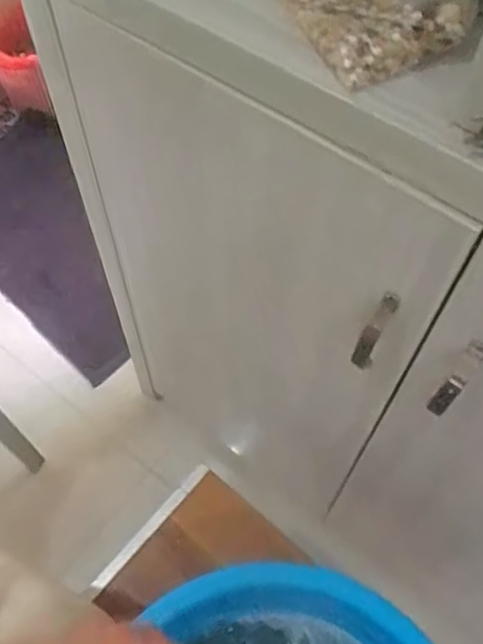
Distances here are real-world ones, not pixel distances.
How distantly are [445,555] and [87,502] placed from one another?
0.648 metres

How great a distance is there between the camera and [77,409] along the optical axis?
1.199 m

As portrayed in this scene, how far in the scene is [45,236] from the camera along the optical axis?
137.7 centimetres

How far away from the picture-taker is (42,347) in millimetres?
1256

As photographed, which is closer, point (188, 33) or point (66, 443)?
point (188, 33)

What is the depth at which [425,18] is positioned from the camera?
1.184 ft

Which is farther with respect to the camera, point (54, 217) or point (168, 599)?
point (54, 217)

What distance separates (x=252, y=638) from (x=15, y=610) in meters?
0.248

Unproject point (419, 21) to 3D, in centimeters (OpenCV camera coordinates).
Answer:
(10.7, -18.0, 36.3)

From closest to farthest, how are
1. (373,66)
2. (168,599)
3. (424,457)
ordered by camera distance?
1. (373,66)
2. (168,599)
3. (424,457)

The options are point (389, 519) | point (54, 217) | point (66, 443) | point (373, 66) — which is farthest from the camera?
point (54, 217)

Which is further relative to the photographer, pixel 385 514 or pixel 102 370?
pixel 102 370

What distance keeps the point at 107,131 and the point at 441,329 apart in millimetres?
487

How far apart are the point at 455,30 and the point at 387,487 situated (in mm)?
542

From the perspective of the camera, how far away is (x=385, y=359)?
1.794ft

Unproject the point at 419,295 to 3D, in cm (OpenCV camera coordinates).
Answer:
(13.1, -2.0, 45.7)

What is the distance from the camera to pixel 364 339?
50.3cm

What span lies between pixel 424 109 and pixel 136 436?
3.038ft

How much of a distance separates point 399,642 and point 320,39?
507mm

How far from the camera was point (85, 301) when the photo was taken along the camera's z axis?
1.363m

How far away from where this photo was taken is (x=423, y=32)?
36.6 centimetres

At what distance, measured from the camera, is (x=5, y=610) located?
0.437 meters

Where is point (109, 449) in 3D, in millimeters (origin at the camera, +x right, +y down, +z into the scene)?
(-243, 234, 1169)
